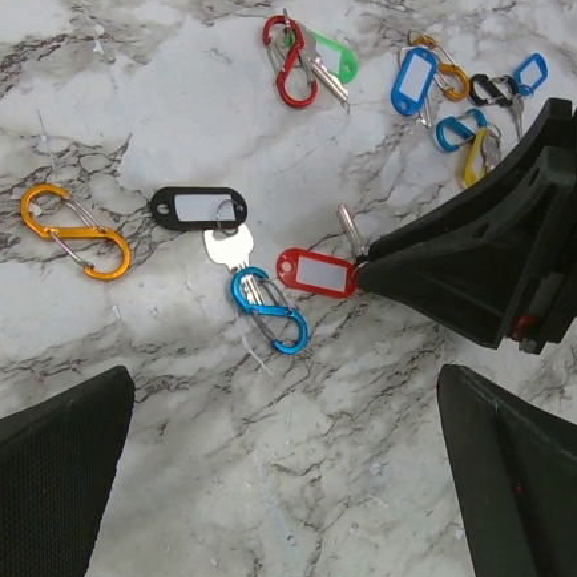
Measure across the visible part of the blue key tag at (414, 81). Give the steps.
True size ≈ 2.2 cm
Edges: (399, 75), (430, 88)
Apparent size = sqrt((430 - 399)^2 + (88 - 75)^2) = 34 px
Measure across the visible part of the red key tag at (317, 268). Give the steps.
True size ≈ 2.2 cm
Edges: (312, 293), (321, 254)
Apparent size = sqrt((321 - 312)^2 + (293 - 254)^2) = 40 px
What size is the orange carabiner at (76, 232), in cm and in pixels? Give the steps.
True size ≈ 5.1 cm
Edges: (27, 191), (124, 272)
Apparent size = sqrt((124 - 27)^2 + (272 - 191)^2) = 126 px
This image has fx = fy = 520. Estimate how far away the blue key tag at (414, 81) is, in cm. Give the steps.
Distance from the camera = focal length * true size / apparent size = 520 * 2.2 / 34 = 33.6 cm
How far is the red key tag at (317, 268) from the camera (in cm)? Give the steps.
Distance from the camera = focal length * true size / apparent size = 520 * 2.2 / 40 = 28.6 cm
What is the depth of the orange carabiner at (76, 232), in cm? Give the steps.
Distance from the camera = focal length * true size / apparent size = 520 * 5.1 / 126 = 21.0 cm
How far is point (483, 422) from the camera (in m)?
0.112
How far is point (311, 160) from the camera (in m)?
0.295
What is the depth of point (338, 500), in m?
0.276
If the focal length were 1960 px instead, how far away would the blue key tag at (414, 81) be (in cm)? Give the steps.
Distance from the camera = focal length * true size / apparent size = 1960 * 2.2 / 34 = 126.8 cm
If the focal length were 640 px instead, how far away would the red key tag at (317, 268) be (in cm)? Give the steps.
Distance from the camera = focal length * true size / apparent size = 640 * 2.2 / 40 = 35.2 cm
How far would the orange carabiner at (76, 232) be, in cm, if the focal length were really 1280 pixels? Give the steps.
Distance from the camera = focal length * true size / apparent size = 1280 * 5.1 / 126 = 51.8 cm
